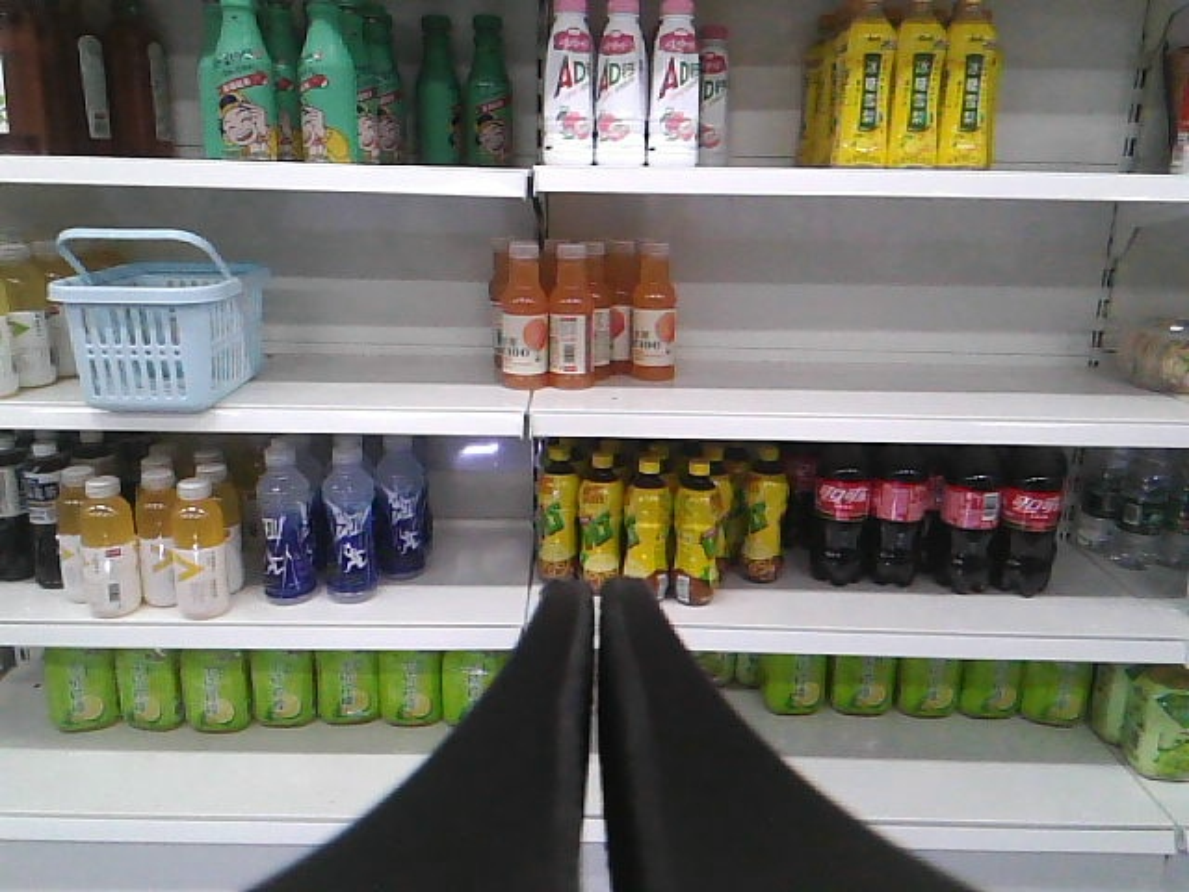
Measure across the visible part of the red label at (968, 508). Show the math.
True size ≈ 6.3 cm
Edge pixels: (942, 505), (997, 512)
Apparent size = √((997 - 942)² + (512 - 505)²) = 55 px
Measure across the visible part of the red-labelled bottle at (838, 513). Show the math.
True size ≈ 6.3 cm
Edge pixels: (816, 512), (867, 516)
Apparent size = √((867 - 816)² + (516 - 512)²) = 51 px
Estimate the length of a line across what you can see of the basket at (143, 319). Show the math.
True size ≈ 24.7 cm
Edge pixels: (68, 316), (261, 324)
Apparent size = √((261 - 68)² + (324 - 316)²) = 193 px
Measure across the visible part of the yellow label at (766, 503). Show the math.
True size ≈ 10.6 cm
Edge pixels: (763, 557), (769, 475)
Apparent size = √((769 - 763)² + (557 - 475)²) = 82 px
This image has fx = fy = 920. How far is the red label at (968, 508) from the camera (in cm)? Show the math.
Distance from the camera = focal length × true size / apparent size = 920 × 6.3 / 55 = 105.4 cm
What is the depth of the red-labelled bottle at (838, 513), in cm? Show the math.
Distance from the camera = focal length × true size / apparent size = 920 × 6.3 / 51 = 113.6 cm
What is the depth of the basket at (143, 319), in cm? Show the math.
Distance from the camera = focal length × true size / apparent size = 920 × 24.7 / 193 = 117.7 cm
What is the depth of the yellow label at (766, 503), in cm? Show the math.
Distance from the camera = focal length × true size / apparent size = 920 × 10.6 / 82 = 118.9 cm
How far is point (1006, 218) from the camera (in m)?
1.411
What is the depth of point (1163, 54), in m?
1.314
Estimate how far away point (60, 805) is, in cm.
124.7
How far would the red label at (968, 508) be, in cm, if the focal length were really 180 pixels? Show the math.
Distance from the camera = focal length × true size / apparent size = 180 × 6.3 / 55 = 20.6 cm
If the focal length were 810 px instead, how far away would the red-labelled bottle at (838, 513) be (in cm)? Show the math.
Distance from the camera = focal length × true size / apparent size = 810 × 6.3 / 51 = 100.1 cm
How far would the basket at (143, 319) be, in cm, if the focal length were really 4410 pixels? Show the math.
Distance from the camera = focal length × true size / apparent size = 4410 × 24.7 / 193 = 564.4 cm
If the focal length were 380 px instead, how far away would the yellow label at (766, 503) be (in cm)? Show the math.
Distance from the camera = focal length × true size / apparent size = 380 × 10.6 / 82 = 49.1 cm
